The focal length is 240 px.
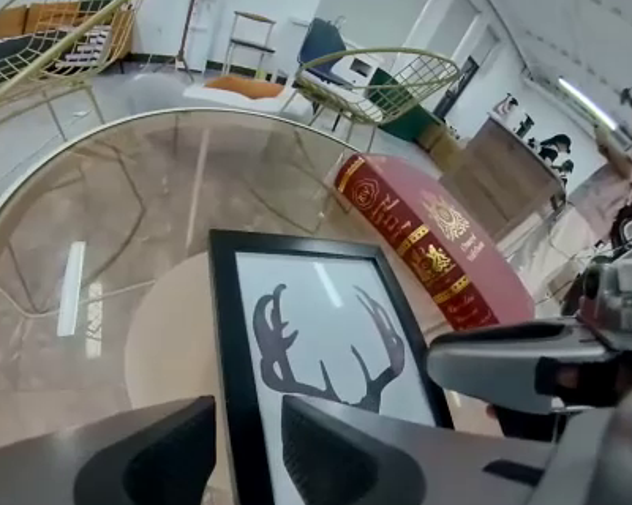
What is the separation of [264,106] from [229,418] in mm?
968

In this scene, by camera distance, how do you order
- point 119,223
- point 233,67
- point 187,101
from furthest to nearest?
point 233,67
point 187,101
point 119,223

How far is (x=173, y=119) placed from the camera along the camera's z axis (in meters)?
0.257

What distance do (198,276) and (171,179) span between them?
0.172m

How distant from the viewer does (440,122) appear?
329.1cm

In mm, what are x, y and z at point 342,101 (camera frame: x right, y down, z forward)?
(92, -432, 655)

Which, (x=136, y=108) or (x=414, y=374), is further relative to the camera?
(x=136, y=108)

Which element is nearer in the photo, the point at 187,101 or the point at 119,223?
the point at 119,223

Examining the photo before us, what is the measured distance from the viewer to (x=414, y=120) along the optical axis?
3.075 meters

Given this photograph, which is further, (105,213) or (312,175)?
(312,175)

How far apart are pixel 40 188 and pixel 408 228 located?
13.08 inches

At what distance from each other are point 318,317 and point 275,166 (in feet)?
1.082

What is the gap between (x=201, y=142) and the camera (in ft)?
1.032

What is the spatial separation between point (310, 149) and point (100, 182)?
32.2 cm

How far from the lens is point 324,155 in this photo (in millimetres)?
413

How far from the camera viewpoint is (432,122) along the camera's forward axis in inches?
128.58

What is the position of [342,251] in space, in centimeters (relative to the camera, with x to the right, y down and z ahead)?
(2.0, -0.1, 19.2)

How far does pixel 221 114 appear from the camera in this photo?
0.311m

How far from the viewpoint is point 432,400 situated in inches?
5.82

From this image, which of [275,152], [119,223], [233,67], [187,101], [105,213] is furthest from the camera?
[233,67]

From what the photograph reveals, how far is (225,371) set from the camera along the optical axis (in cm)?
9.5

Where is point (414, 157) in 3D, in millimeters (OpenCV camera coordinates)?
(1200, -1128, 2827)

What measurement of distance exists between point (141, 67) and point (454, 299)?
273.6cm
